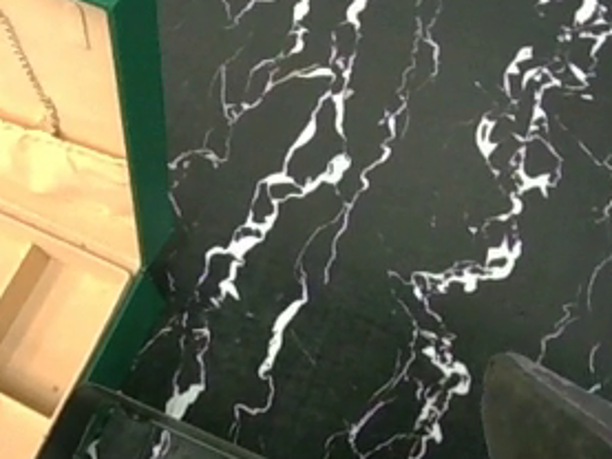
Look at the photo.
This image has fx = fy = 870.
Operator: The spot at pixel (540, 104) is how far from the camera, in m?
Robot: Approximately 0.522m.
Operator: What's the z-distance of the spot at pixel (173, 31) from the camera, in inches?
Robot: Depth: 21.5in.
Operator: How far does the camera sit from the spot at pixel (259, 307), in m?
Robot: About 0.482m.
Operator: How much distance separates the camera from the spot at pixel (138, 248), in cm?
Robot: The depth is 41.9cm.
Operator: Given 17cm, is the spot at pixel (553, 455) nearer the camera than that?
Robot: Yes.
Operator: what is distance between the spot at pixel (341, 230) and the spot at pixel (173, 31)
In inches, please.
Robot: About 6.7in.
